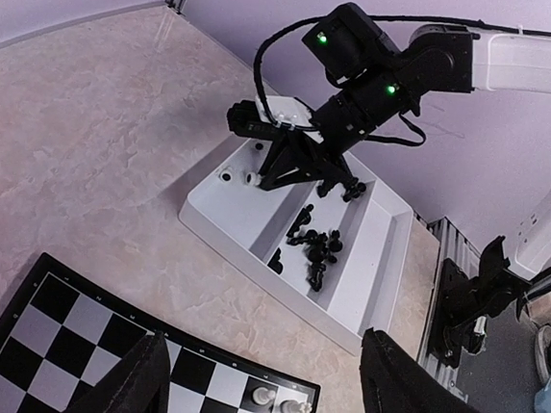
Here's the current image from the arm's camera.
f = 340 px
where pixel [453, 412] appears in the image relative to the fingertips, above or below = below
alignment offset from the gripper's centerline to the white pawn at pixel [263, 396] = 3 millimeters right; 191 millimeters down
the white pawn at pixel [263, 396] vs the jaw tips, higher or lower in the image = lower
